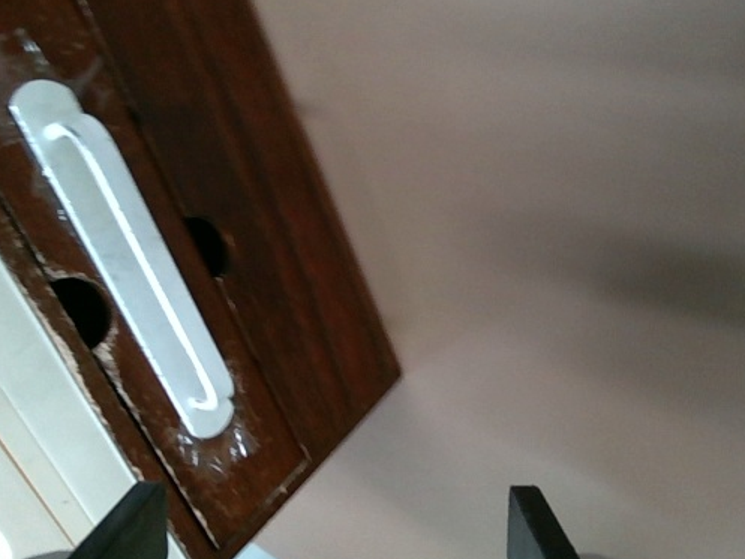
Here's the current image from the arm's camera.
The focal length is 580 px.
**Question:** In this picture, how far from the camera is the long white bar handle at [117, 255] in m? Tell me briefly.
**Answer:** 0.299 m from the camera.

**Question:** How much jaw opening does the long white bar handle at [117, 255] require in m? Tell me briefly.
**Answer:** Something like 0.037 m.

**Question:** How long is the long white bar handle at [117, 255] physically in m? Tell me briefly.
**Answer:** around 0.215 m

